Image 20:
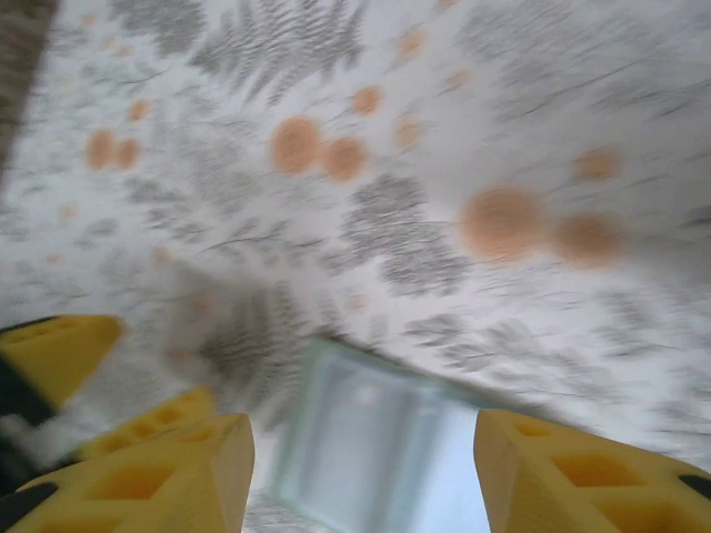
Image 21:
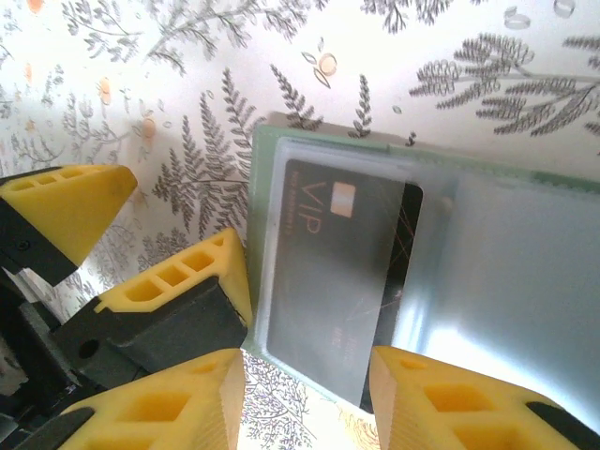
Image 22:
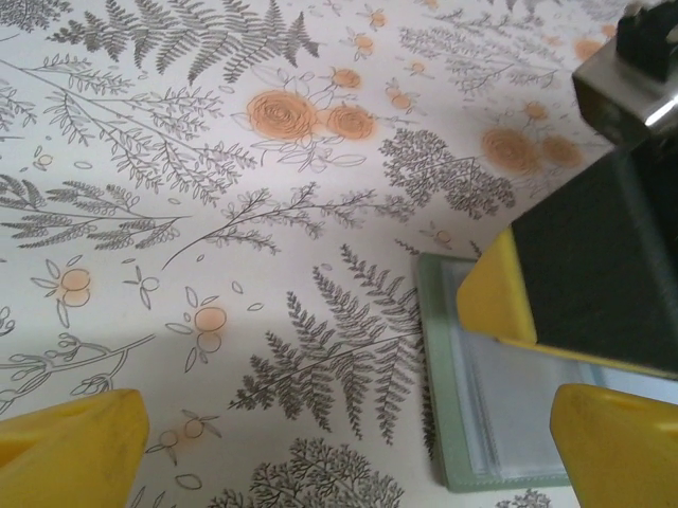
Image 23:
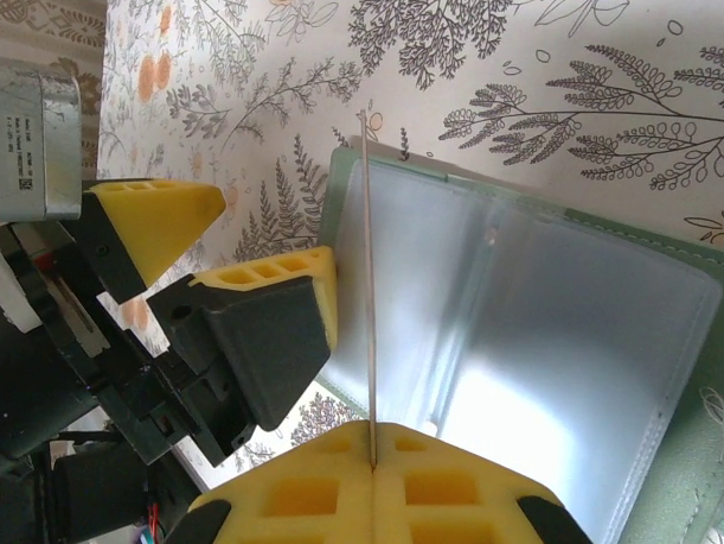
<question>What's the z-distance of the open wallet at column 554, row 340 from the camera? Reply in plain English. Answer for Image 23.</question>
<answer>In camera coordinates, the open wallet at column 554, row 340 has a depth of 136 millimeters.</answer>
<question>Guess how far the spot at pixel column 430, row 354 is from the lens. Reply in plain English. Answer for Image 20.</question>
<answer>The spot at pixel column 430, row 354 sits 236 millimeters from the camera.</answer>
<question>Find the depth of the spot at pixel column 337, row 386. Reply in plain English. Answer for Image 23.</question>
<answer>The spot at pixel column 337, row 386 sits 210 millimeters from the camera.</answer>
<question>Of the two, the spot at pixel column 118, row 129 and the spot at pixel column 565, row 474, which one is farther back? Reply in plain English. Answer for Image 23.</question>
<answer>Comparing the spot at pixel column 118, row 129 with the spot at pixel column 565, row 474, the object at greater depth is the spot at pixel column 118, row 129.</answer>
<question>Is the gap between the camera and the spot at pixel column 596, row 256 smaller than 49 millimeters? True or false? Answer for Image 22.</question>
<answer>false</answer>
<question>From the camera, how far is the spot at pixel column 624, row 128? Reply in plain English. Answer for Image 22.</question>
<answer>The camera is separated from the spot at pixel column 624, row 128 by 159 millimeters.</answer>
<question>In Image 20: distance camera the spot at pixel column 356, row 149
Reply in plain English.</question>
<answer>Along the camera's viewing axis, the spot at pixel column 356, row 149 is 272 millimeters out.</answer>
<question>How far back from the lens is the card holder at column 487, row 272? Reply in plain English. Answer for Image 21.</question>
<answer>From where the picture was taken, the card holder at column 487, row 272 is about 108 millimeters away.</answer>
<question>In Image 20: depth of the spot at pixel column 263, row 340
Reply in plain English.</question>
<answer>Seen from the camera, the spot at pixel column 263, row 340 lies at a depth of 286 millimeters.</answer>
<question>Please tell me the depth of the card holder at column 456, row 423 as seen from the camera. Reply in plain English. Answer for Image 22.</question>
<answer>Looking through the camera, the card holder at column 456, row 423 is about 169 millimeters away.</answer>
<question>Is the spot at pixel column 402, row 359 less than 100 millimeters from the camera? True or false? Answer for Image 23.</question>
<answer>false</answer>
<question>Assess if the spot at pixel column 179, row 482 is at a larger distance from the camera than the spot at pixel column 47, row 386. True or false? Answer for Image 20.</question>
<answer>false</answer>
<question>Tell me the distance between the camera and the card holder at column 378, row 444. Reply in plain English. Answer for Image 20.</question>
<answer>Looking through the camera, the card holder at column 378, row 444 is about 239 millimeters away.</answer>
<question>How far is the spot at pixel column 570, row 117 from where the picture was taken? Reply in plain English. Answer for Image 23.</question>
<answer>The spot at pixel column 570, row 117 is at a depth of 132 millimeters.</answer>
